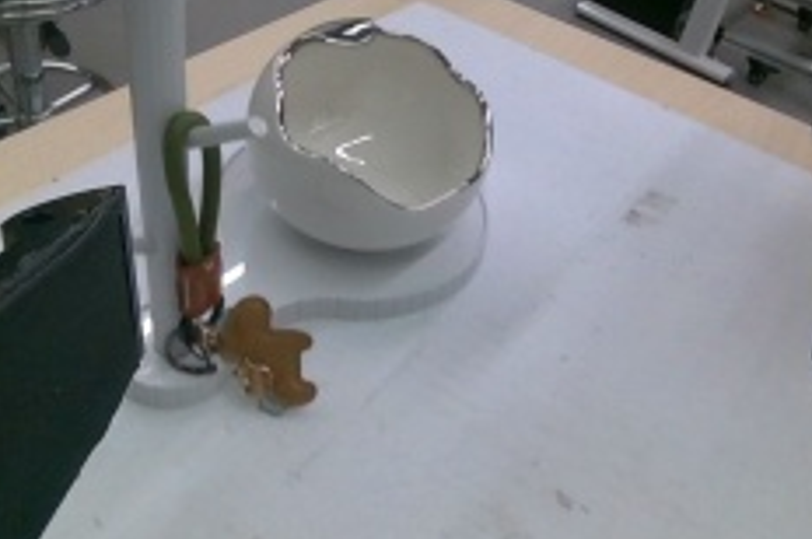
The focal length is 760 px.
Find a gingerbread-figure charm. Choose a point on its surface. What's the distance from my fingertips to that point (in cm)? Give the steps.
Where the fingertips would meet: at (472, 224), depth: about 11.2 cm
Gingerbread-figure charm: at (267, 351), depth: about 35.0 cm
Forward = object depth - fingertip depth = 35.0 - 11.2 = 23.8 cm
Right of the fingertips: about -7.1 cm
Down from the fingertips: about 7.3 cm
Distance = sqrt(forward^2 + right^2 + down^2) = sqrt(23.8^2 + (-7.1)^2 + 7.3^2) = 25.9 cm
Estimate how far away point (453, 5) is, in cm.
77.7
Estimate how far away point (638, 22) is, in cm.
226.6
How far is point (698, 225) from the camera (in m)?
0.515
